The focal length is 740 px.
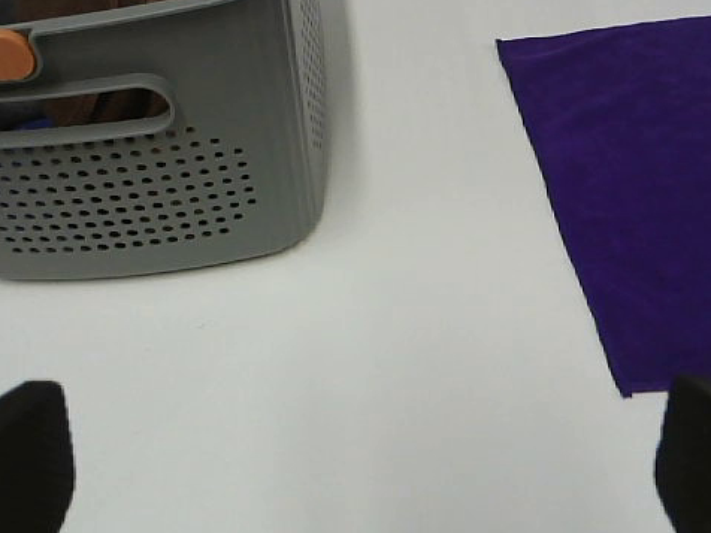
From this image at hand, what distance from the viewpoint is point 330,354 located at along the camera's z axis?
0.44 metres

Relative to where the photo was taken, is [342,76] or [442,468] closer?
[442,468]

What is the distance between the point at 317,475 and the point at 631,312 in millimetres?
204

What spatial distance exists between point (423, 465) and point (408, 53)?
36.1 centimetres

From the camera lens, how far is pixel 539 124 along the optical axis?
1.786 feet

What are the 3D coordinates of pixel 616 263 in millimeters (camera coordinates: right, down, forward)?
(162, -2, 458)

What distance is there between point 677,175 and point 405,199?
18.5 cm

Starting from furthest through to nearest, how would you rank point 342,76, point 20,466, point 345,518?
point 342,76
point 345,518
point 20,466

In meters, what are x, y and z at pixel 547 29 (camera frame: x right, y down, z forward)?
(0.163, -0.201, 0.618)

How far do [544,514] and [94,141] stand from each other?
0.29 meters

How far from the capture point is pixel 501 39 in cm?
61.4

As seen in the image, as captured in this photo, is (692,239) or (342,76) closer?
(692,239)

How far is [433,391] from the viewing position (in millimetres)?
416

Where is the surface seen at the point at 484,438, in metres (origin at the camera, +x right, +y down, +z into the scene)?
(0.069, 0.091, 0.396)

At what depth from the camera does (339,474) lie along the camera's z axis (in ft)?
1.28

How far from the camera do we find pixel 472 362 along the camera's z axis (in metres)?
0.42

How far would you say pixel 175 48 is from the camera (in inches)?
13.47

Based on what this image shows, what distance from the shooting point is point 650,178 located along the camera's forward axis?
0.50 metres

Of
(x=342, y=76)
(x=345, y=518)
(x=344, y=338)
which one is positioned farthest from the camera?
(x=342, y=76)

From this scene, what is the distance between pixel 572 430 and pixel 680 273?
0.422 ft

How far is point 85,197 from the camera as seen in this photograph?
41.8 centimetres

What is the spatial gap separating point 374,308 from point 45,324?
0.21 meters

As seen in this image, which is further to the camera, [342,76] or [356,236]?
[342,76]
